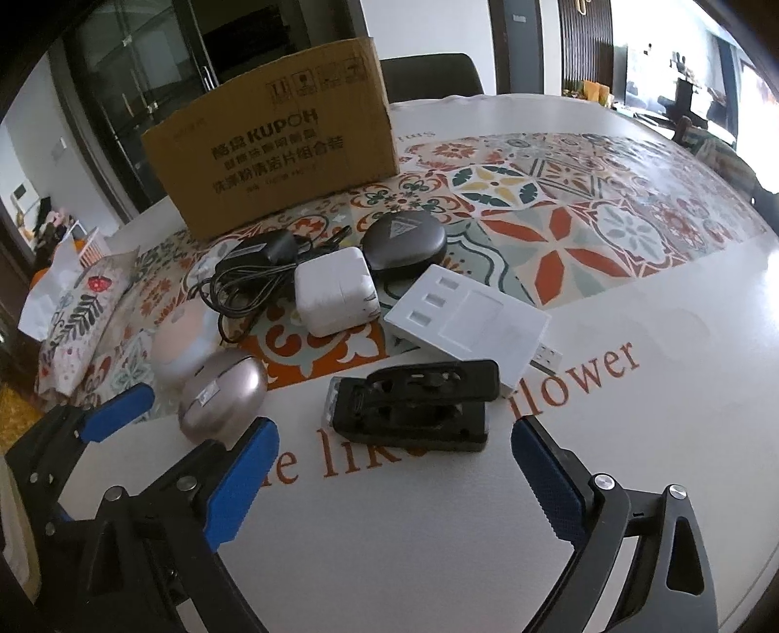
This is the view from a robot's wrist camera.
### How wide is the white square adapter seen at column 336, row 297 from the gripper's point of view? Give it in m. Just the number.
0.04

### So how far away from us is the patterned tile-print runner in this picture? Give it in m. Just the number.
0.21

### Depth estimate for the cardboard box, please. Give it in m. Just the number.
0.21

